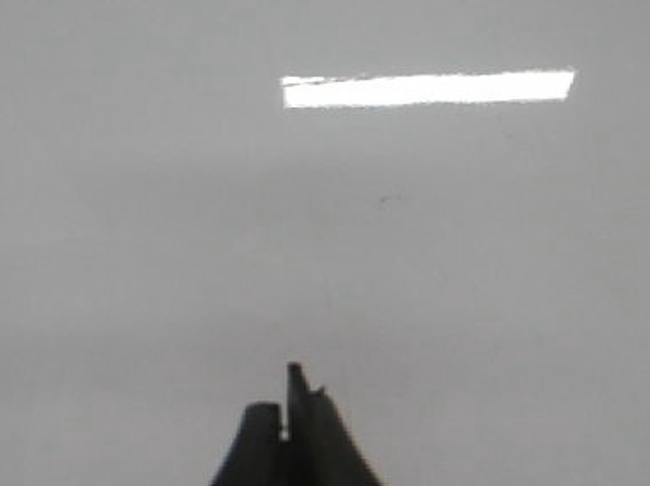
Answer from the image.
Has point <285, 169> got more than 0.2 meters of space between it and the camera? Yes
